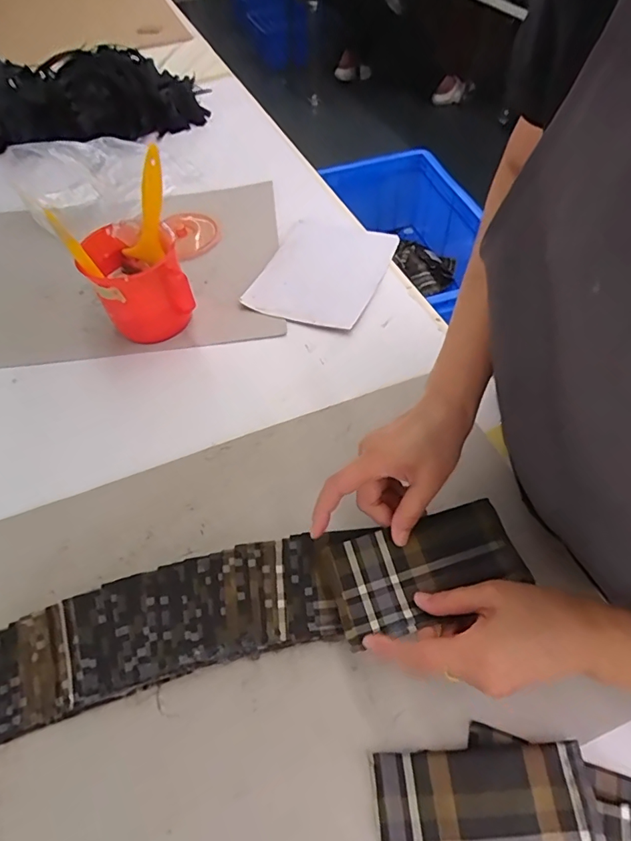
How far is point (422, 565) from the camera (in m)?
0.380
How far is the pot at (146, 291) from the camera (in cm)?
60.7
